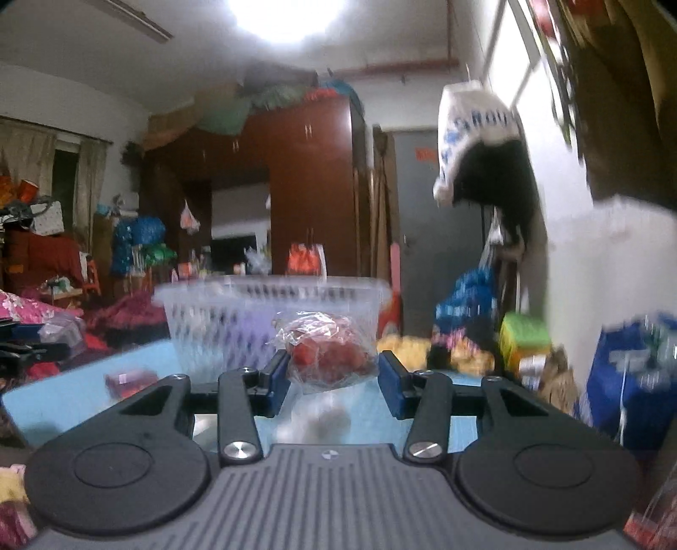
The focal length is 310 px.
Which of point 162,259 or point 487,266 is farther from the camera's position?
point 162,259

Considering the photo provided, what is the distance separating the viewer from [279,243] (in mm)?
2709

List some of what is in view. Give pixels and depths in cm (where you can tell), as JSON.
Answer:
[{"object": "basket", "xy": [238, 320], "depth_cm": 31.7}, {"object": "blue bag", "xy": [634, 380]}, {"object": "table", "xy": [75, 402]}]

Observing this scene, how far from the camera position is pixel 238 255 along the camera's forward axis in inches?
120.60

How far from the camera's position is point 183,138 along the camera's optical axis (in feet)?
9.637

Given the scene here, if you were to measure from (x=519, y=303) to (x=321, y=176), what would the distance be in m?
1.847

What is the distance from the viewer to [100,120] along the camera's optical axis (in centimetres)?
274.1

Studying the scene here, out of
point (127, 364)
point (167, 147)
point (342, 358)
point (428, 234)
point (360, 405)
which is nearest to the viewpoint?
point (342, 358)

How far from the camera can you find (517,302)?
57.12 inches

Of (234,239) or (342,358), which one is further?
(234,239)

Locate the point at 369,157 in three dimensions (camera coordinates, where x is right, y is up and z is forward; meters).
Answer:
(0.334, 1.218, 2.907)

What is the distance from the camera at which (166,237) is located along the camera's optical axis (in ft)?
10.138

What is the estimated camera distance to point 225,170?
2811mm

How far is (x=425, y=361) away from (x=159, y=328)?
42.97 inches

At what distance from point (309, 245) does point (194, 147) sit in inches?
68.24

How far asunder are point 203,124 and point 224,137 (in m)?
0.353

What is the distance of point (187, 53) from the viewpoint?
245.2 cm

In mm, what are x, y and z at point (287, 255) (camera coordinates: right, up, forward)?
(-415, 230, 2698)
